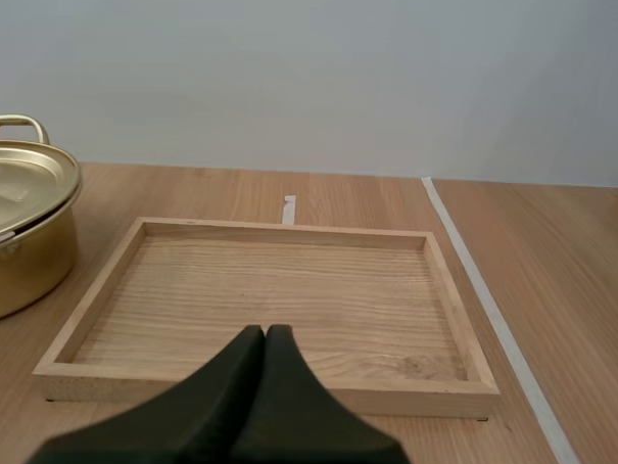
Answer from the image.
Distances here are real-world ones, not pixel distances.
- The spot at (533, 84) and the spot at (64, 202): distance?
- They're about 17.9 inches apart.
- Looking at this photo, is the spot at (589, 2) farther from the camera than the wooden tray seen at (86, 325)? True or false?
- True
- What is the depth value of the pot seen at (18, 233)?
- 9.7 inches, roughly.
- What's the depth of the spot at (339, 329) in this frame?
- It's 10.8 inches away.
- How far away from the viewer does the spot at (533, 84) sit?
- Close to 16.5 inches.
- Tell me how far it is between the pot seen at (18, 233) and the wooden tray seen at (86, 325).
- Estimated: 2.8 inches.
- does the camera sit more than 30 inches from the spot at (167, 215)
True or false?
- False
